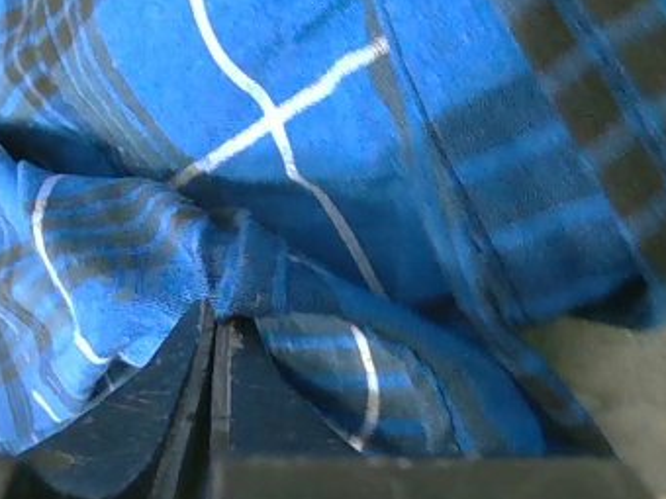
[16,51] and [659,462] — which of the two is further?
[16,51]

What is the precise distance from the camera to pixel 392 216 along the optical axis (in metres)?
0.140

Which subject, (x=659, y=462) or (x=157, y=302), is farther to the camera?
(x=157, y=302)

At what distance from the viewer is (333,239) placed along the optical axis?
0.153 m

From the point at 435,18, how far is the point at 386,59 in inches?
0.48

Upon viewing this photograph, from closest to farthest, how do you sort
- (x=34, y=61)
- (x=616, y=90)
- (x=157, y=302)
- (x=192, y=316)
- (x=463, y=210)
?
(x=616, y=90)
(x=463, y=210)
(x=192, y=316)
(x=157, y=302)
(x=34, y=61)

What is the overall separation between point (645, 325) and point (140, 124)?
123 mm

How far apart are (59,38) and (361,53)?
0.105 metres

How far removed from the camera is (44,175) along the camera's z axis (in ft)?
0.664

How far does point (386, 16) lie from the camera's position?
113mm

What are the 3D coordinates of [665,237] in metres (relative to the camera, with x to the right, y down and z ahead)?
(0.039, -0.001, 0.096)

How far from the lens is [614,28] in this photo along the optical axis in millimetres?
89

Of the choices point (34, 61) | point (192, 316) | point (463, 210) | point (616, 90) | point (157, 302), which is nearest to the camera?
point (616, 90)

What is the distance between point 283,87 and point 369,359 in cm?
5.5

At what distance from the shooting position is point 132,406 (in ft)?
0.300

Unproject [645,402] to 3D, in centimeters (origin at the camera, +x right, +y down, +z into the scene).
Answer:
(4.9, 2.4, 12.8)

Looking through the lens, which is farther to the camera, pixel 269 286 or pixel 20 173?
pixel 20 173

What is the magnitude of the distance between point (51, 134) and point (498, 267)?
0.508ft

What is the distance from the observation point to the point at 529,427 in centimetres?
11.8

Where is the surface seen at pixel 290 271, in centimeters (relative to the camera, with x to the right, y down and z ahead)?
(-0.8, 0.4, 13.9)

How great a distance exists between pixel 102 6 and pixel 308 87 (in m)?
0.065

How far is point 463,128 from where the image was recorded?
110 mm

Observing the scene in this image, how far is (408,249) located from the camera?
140 millimetres
